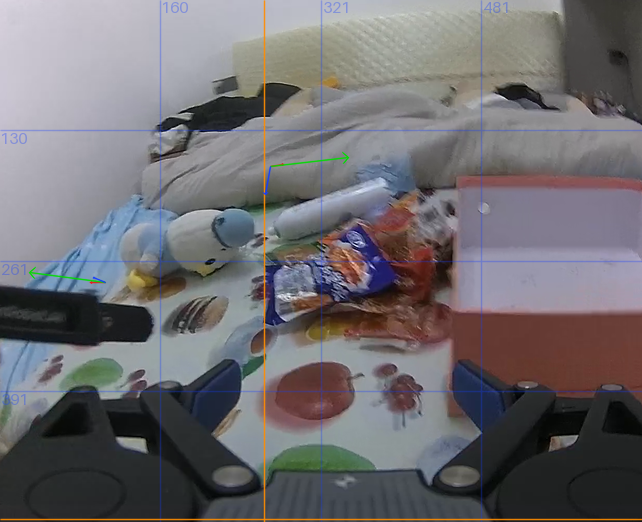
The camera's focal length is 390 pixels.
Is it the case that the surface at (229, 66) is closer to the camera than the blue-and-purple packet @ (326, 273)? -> no
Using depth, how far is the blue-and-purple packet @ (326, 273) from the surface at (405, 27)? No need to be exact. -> 1787 millimeters
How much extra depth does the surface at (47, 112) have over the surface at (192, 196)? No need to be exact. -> 305 millimeters
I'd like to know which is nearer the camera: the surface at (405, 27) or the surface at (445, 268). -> the surface at (445, 268)
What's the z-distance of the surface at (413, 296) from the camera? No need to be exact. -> 480 millimeters
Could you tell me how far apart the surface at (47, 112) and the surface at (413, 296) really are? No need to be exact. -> 1644 millimeters
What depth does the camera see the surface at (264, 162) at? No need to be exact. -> 889 millimeters
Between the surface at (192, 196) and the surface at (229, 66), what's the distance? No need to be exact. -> 1553 millimeters
